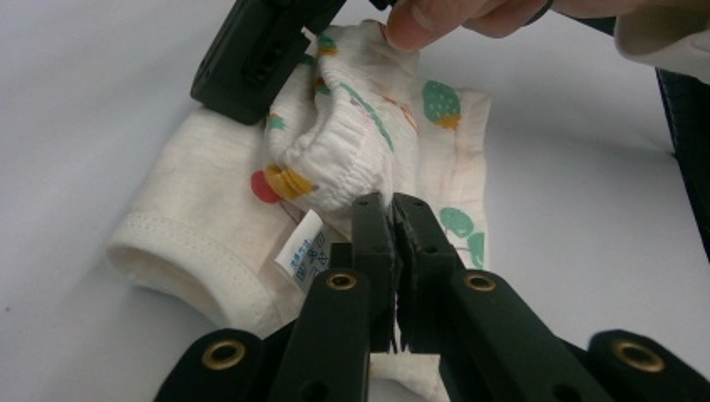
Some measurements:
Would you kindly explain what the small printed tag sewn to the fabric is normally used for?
It normally gives information such as washing instructions or what the fabric is made of.
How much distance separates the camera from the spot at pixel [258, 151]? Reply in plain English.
0.115 meters, roughly.
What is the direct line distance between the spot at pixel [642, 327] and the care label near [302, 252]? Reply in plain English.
~0.158 meters
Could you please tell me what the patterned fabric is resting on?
A plain white surface.
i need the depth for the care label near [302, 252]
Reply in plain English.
The depth is 0.089 meters.
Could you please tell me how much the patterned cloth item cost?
I'm sorry, but the photo can't tell me how much it cost.
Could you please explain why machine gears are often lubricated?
Lubrication reduces friction and wear between the gear teeth and helps carry away heat.
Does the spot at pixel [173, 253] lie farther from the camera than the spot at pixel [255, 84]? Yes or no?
No
